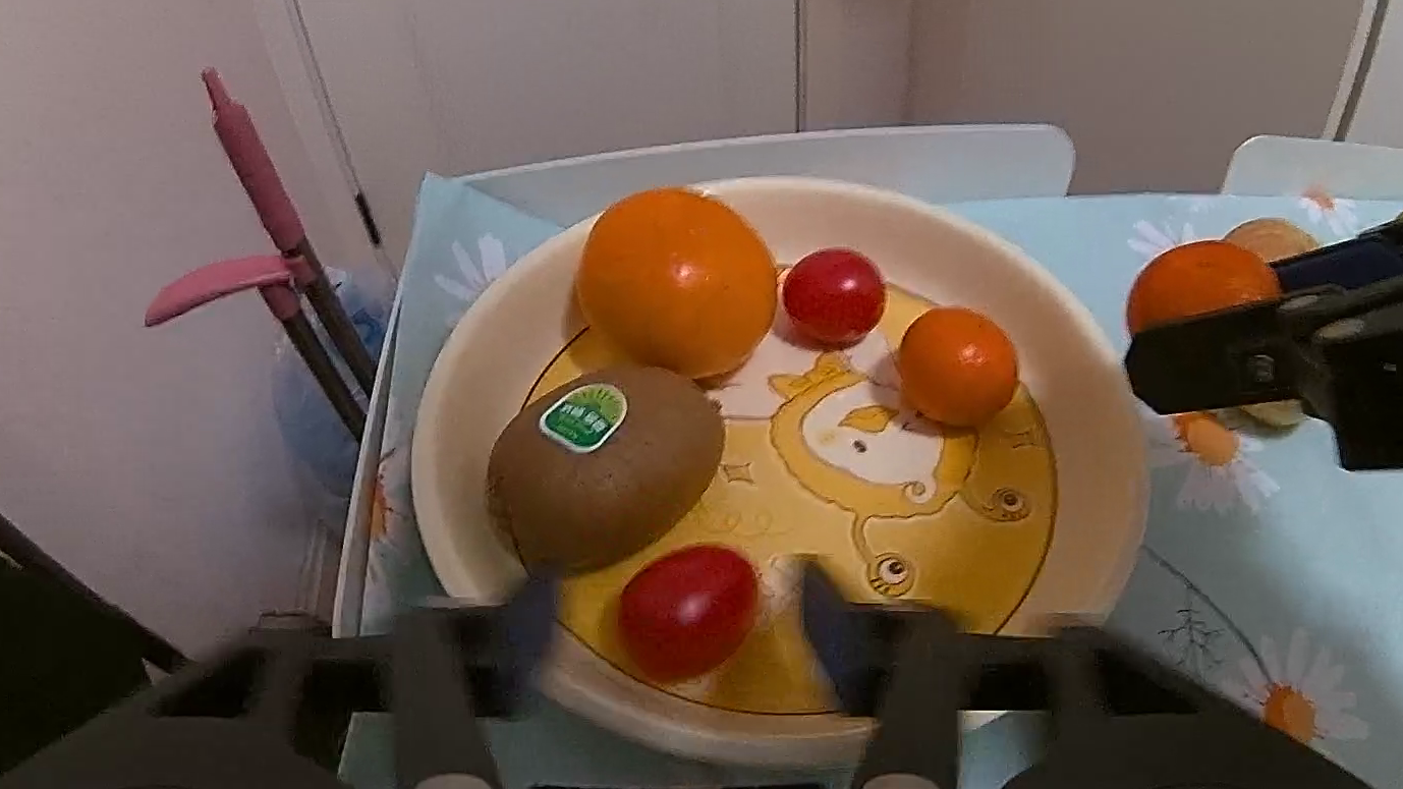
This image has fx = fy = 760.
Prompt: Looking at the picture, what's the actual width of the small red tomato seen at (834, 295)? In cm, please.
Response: 3.3 cm

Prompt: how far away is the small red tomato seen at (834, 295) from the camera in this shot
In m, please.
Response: 0.231 m

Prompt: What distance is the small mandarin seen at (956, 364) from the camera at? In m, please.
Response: 0.202 m

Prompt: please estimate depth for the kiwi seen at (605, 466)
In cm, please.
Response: 17.7 cm

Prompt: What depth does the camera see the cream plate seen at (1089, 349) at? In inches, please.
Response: 7.9 in

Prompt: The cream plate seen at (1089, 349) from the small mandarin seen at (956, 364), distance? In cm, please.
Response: 4.5 cm

